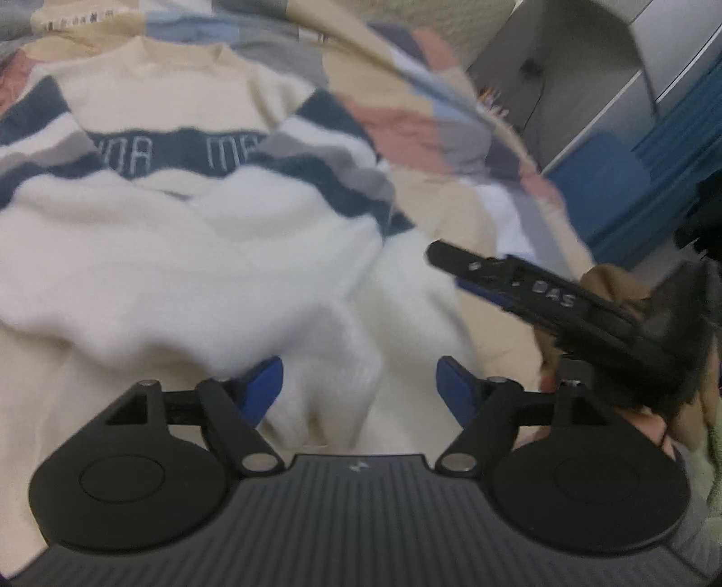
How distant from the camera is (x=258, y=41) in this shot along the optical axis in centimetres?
45.0

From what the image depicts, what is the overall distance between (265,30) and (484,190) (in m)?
0.520

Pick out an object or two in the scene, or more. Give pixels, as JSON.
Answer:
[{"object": "cream sweater", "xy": [181, 253]}]

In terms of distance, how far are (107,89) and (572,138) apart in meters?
1.696

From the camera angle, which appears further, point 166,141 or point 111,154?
point 166,141

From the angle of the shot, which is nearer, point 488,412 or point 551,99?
point 488,412

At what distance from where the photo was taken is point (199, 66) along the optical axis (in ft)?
1.205

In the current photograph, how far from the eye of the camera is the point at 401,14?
35.97 inches

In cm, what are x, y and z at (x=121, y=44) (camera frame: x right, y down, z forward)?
(-38.6, -38.5, 33.5)

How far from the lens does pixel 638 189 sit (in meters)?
1.065

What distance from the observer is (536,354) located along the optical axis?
0.374m

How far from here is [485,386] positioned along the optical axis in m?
0.098

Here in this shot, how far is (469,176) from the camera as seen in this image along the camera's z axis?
0.631 metres

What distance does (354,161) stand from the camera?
312 millimetres

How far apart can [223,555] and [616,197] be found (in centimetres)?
165.4

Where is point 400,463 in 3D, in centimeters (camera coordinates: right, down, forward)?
(0.8, 3.6, 6.1)

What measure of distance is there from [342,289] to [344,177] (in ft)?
0.385

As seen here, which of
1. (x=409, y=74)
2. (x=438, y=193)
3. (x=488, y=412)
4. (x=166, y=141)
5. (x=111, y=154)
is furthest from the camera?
(x=409, y=74)
